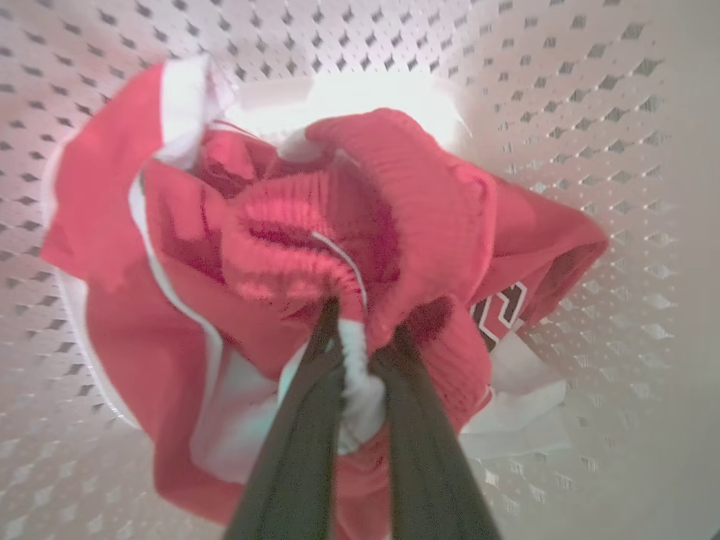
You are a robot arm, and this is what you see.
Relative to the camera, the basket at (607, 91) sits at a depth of 0.127 m.
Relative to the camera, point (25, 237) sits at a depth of 0.185 m.
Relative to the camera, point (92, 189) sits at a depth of 0.182 m.
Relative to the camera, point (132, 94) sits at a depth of 0.162 m.
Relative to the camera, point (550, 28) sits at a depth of 0.126 m.
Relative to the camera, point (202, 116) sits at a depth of 0.173 m.
